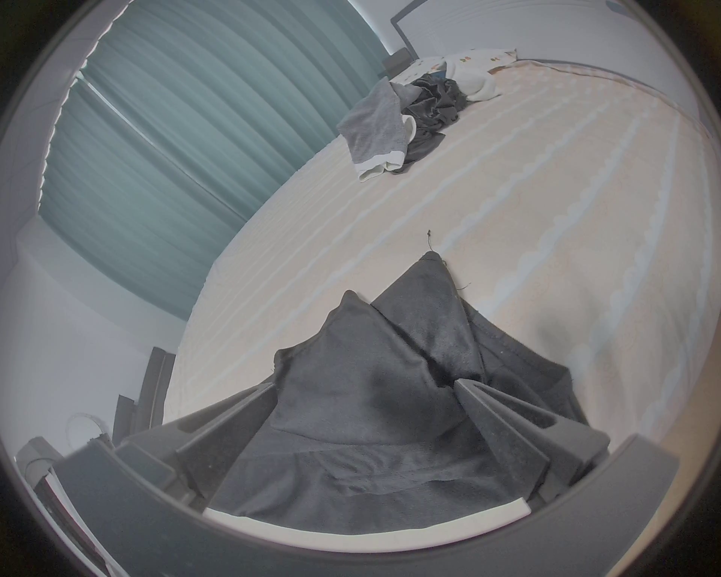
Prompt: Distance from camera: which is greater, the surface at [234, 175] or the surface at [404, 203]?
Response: The surface at [234, 175].

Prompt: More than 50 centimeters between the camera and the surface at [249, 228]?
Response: Yes.

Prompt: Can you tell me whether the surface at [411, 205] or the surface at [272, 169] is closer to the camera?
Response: The surface at [411, 205].

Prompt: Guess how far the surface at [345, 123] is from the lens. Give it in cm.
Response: 33.9 centimeters.

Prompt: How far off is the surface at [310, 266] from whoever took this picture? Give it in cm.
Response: 31.4 centimeters.

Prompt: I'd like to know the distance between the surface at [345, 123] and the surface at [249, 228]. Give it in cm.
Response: 83.2 centimeters.

